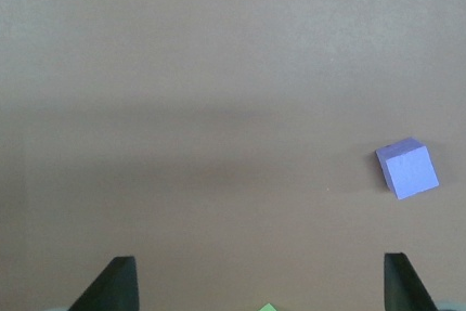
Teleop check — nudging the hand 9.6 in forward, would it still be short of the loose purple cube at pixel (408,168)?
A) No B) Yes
B
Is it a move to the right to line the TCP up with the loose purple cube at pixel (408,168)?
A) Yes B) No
A
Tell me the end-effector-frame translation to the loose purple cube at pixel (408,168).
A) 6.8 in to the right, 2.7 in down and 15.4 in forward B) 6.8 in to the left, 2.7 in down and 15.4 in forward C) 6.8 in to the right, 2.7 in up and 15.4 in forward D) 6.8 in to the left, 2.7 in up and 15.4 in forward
A
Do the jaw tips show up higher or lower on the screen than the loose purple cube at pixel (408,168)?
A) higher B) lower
B
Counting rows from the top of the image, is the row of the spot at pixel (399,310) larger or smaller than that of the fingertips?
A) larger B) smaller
A
